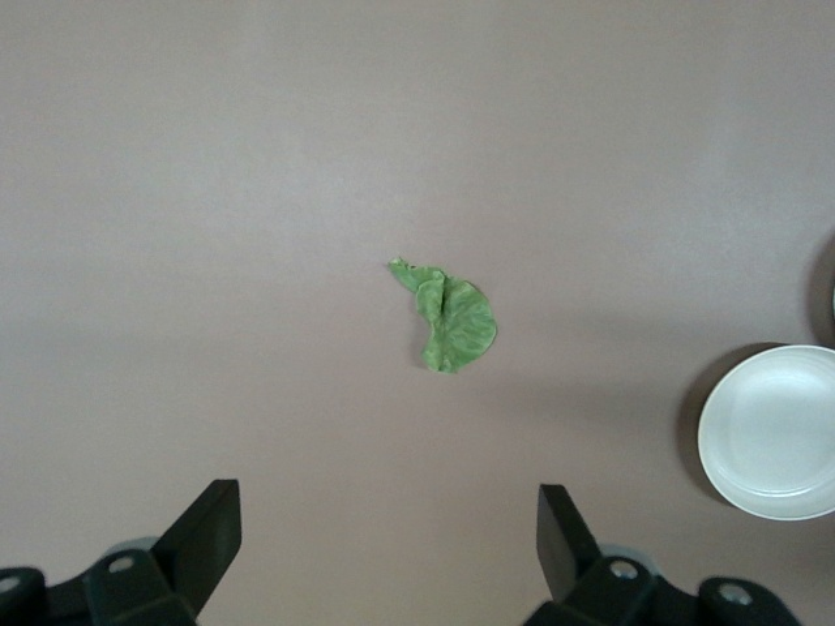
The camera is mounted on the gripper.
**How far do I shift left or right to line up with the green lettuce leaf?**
4.5 cm to the right

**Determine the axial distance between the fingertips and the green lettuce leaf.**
about 41.1 cm

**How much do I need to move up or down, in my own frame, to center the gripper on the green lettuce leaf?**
3.9 cm up

